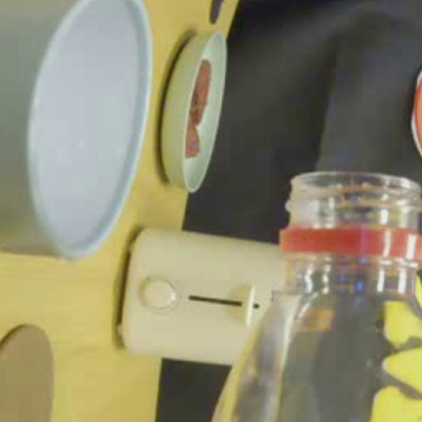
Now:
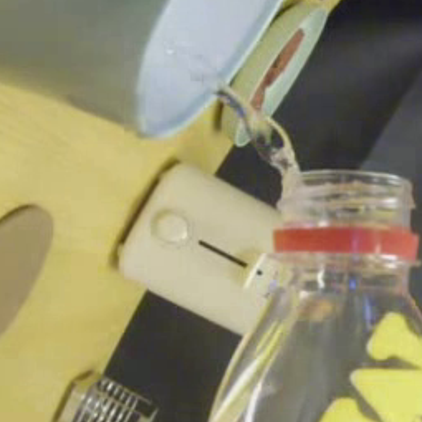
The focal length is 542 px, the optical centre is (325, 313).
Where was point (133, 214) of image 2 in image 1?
[118, 293]
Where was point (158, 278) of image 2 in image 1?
[164, 344]
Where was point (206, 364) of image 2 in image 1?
hidden
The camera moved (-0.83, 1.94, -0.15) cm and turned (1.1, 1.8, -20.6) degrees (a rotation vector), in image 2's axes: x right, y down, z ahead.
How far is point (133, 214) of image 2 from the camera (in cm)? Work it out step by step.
In image 1: (118, 293)
Lens distortion: too large to triangulate
Estimated depth ≈ 47.6 cm
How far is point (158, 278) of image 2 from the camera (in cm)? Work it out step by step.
In image 1: (164, 344)
Lens distortion: too large to triangulate
Estimated depth ≈ 47.2 cm
